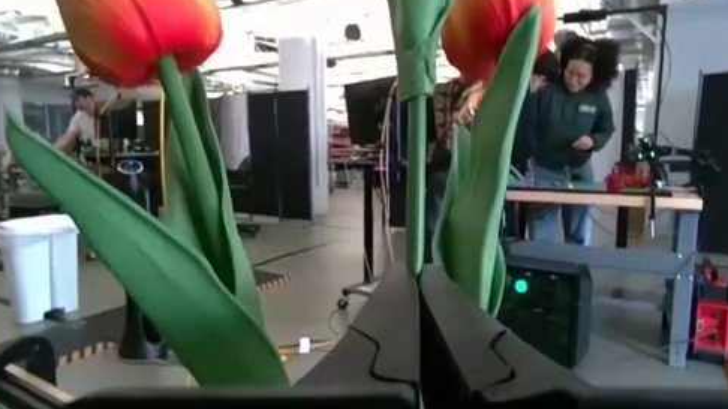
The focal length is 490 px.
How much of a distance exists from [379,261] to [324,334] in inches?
39.83

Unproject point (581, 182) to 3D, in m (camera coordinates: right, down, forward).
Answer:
(1.354, -0.139, 2.988)

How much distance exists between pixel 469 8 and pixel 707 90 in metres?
5.528

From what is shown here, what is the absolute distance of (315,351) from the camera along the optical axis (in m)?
2.650

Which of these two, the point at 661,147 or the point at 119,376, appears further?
the point at 661,147

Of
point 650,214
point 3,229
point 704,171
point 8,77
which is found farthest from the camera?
point 8,77

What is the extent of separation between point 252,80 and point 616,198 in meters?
4.550

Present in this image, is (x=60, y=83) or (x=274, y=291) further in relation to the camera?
(x=60, y=83)

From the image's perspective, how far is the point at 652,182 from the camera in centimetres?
266.0

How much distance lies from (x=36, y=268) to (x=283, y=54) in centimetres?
351.7

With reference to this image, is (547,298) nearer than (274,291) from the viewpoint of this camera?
Yes

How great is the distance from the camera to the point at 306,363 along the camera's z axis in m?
2.518

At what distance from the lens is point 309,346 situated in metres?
2.677

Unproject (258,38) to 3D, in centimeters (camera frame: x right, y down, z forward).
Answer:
(-122.7, -192.9, 562.5)

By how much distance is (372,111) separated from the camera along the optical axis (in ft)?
10.176

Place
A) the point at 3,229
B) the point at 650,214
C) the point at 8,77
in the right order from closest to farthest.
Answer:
the point at 650,214 → the point at 3,229 → the point at 8,77

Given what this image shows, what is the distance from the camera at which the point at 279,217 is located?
6.205 metres

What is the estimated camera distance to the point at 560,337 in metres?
2.417

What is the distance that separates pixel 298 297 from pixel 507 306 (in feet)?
5.248

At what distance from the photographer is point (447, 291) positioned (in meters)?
0.090

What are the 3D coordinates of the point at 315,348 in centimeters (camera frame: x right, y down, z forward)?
(-26.9, 79.5, 267.2)

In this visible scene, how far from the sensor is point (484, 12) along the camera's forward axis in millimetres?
122

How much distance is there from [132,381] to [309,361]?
85.9 centimetres
